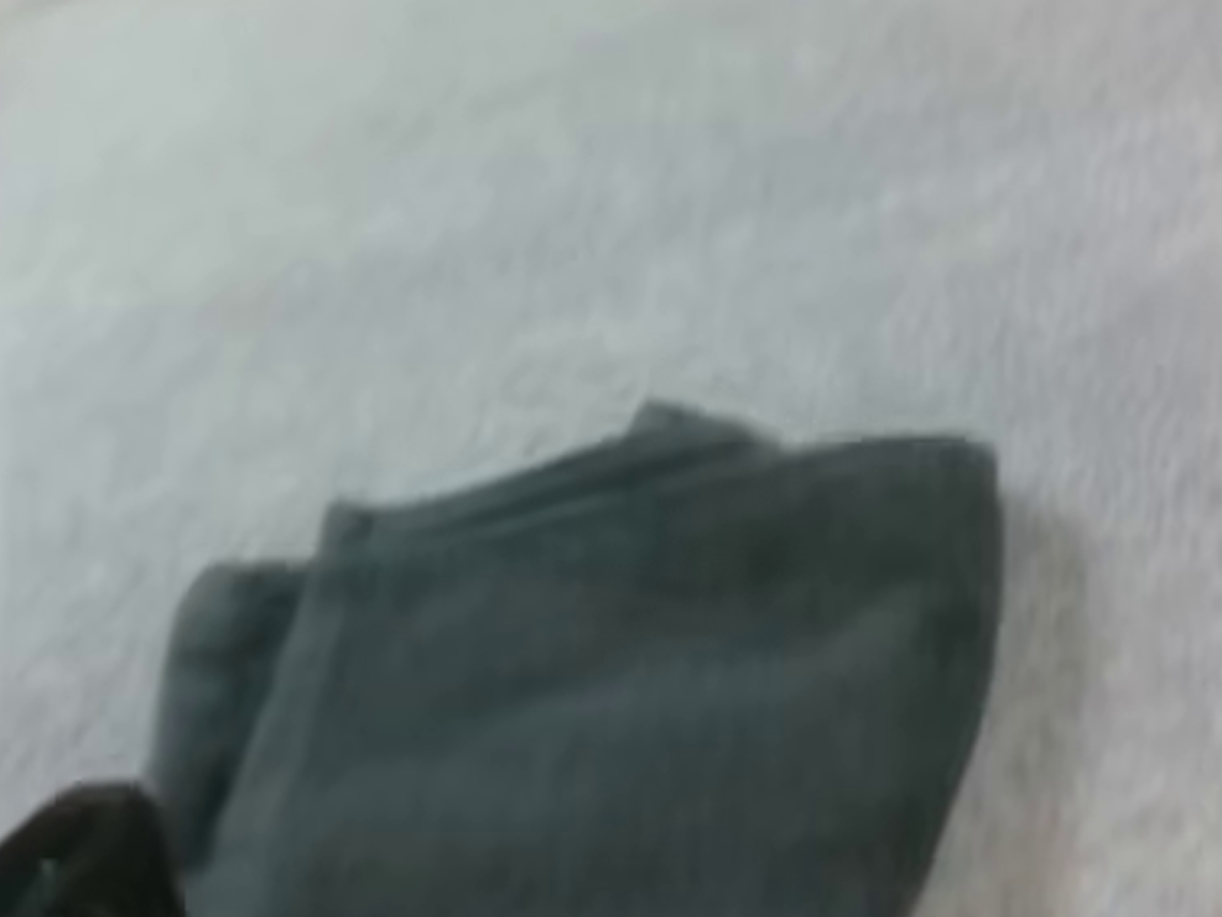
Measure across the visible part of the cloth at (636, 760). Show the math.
Actual size ≈ 17.9 cm
Edges: (154, 781), (969, 746)
Size in the image = √((969 − 154)² + (781 − 746)²) = 816 px
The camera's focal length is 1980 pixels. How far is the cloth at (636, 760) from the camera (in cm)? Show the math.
Distance = focal length × actual size / size in the image = 1980 × 17.9 / 816 = 43.4 cm
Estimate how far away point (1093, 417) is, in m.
0.439
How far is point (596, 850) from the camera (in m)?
0.396
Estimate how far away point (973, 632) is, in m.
0.409
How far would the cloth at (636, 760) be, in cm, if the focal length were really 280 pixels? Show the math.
Distance = focal length × actual size / size in the image = 280 × 17.9 / 816 = 6.1 cm
